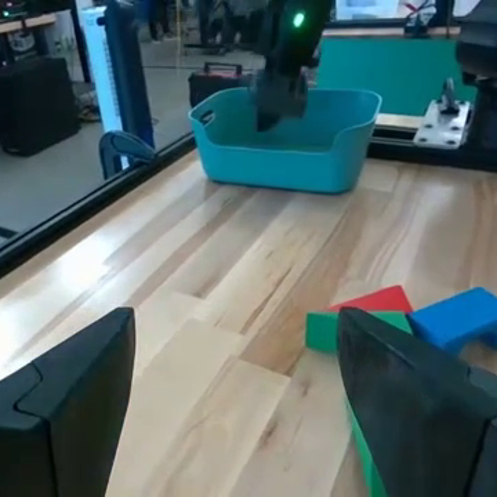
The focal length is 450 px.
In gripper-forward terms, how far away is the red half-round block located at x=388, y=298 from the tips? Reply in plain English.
Looks like 7 inches.

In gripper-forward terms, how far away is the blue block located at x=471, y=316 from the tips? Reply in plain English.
Looks like 6 inches.

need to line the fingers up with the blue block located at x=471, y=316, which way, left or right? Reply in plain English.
Right, that's it.

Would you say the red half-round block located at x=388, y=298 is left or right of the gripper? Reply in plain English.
right

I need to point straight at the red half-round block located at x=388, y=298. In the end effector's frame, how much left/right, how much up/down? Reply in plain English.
Go 5 inches right and 3 inches down.

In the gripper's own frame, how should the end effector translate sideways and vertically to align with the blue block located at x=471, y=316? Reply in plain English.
It's 6 inches right and 3 inches down in the gripper's frame.

